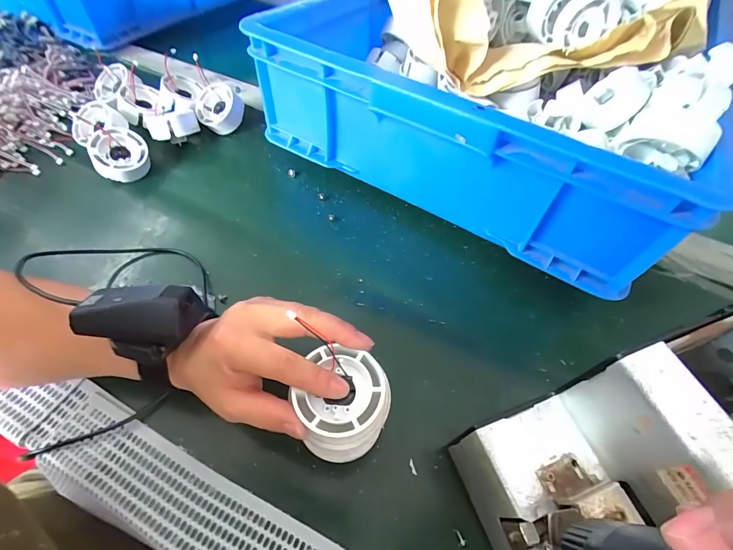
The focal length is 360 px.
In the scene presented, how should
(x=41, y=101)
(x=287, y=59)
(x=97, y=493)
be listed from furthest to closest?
(x=41, y=101), (x=287, y=59), (x=97, y=493)

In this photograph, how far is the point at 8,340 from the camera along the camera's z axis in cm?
24.7

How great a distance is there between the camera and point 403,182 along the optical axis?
0.36 metres

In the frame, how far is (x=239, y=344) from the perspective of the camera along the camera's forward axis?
20.0cm

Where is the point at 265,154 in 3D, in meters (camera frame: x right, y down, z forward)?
(-0.124, -0.148, 0.441)

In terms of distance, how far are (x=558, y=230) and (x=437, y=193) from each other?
111 mm

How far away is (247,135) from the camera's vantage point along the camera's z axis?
1.507 ft

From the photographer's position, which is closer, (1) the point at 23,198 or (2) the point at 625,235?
(2) the point at 625,235

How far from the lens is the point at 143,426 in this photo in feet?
0.88

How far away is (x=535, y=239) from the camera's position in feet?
1.05

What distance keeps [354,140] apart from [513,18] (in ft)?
0.76

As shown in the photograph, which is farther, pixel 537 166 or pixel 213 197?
pixel 213 197

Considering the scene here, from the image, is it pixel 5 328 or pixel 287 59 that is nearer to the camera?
pixel 5 328

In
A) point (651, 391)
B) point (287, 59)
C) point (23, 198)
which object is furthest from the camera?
point (23, 198)

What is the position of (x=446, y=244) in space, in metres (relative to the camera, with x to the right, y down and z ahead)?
(0.084, -0.032, 0.377)

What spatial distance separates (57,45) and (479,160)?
0.65m

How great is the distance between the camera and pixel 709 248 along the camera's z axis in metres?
0.37

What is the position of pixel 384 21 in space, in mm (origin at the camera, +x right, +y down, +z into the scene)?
(23, -319, 451)

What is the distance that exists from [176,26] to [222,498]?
0.74 meters

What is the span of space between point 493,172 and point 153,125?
0.39 m

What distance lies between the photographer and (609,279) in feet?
0.99

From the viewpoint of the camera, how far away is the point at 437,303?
0.34 m

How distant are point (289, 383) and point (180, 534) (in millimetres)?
138
